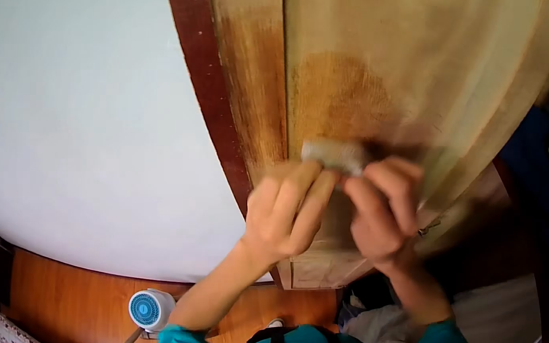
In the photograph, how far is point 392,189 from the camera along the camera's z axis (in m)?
0.187

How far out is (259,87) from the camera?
0.607 ft

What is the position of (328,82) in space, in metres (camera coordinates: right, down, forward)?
(0.043, -0.071, 0.184)

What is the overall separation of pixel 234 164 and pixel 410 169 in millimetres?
184

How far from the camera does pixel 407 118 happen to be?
20.6 centimetres

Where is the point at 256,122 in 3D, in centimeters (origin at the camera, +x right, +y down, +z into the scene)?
(-1.7, -4.4, 21.9)

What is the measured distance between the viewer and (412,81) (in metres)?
0.172

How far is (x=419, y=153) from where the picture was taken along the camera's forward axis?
248mm

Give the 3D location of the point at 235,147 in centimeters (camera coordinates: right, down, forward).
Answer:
(-4.0, -2.5, 24.8)

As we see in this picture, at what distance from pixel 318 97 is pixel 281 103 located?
0.032 m

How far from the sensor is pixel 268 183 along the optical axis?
0.660 feet

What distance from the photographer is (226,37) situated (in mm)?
149

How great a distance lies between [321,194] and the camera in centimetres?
20.0

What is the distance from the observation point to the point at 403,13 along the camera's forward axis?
0.407 feet

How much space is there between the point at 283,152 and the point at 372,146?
9.8 cm

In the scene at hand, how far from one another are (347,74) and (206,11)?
4.60 inches

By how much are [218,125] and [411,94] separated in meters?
0.180
